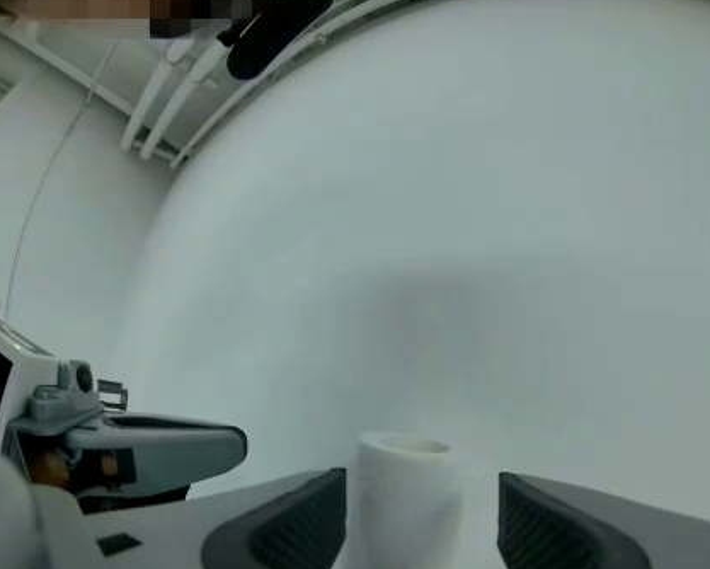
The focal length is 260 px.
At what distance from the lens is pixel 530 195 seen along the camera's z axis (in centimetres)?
18.8

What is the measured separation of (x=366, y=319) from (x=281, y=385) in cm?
12.4

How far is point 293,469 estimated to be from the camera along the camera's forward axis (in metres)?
0.221

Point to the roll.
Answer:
(407, 528)

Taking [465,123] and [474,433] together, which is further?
[465,123]

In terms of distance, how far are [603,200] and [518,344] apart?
145 millimetres

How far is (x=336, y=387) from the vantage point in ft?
0.740

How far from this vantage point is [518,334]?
150 mm

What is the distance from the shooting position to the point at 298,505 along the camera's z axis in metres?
0.069

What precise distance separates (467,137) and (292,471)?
39.4 cm

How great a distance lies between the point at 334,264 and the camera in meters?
0.285

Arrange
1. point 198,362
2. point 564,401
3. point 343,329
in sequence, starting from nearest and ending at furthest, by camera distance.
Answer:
point 564,401 → point 343,329 → point 198,362

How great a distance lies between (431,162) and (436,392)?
0.234 metres

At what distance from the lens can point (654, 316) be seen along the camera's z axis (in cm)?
9.7

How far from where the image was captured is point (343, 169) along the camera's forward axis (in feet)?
1.119

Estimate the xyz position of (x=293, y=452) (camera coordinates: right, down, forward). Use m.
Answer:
(-0.070, 0.161, 0.228)

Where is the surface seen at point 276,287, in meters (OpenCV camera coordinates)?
(-0.096, 0.002, 0.330)

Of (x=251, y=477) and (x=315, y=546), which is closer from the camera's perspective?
(x=315, y=546)
